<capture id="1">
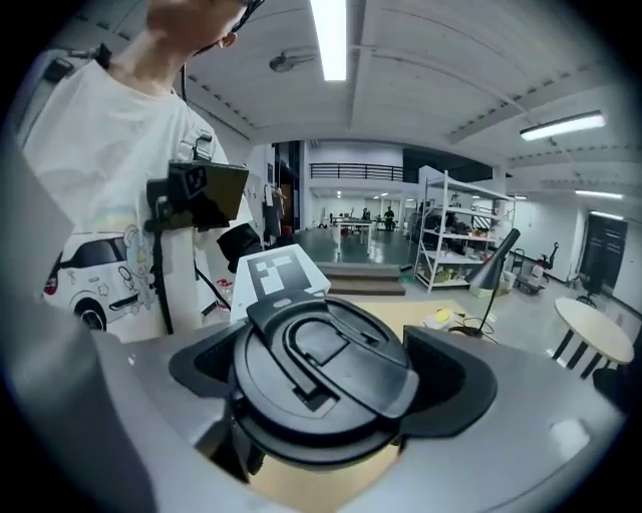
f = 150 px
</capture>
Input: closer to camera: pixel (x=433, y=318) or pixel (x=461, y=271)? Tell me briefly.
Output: Pixel (x=433, y=318) is nearer.
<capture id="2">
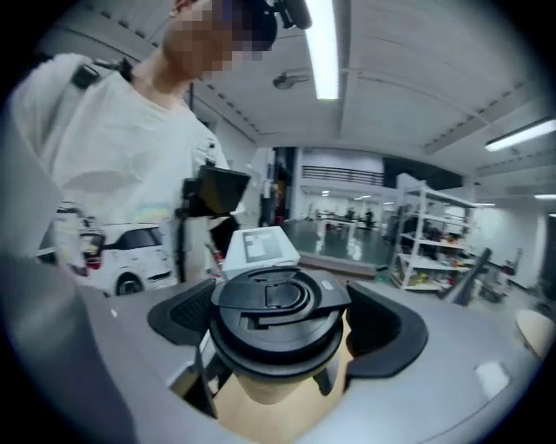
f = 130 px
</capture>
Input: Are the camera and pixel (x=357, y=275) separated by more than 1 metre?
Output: yes
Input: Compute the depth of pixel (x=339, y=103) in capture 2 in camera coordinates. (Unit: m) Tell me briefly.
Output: 1.4 metres.
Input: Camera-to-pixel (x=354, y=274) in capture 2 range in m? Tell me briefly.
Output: Close to 2.1 metres.
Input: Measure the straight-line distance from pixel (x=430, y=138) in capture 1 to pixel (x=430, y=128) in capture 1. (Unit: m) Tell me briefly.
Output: They're about 0.2 metres apart.
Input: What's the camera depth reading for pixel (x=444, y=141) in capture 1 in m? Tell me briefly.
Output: 1.9 metres, roughly.
